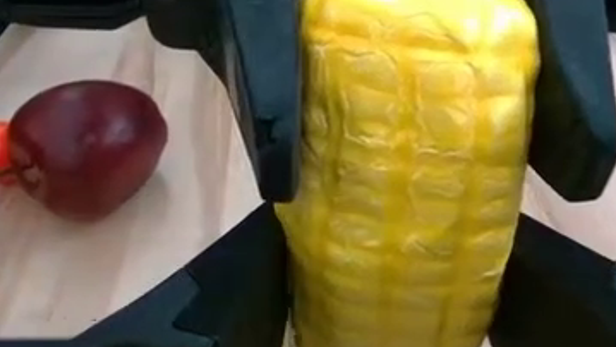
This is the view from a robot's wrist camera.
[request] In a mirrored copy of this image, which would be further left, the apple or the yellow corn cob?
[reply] The yellow corn cob
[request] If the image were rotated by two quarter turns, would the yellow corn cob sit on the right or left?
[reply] Left
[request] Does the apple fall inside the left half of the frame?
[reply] Yes
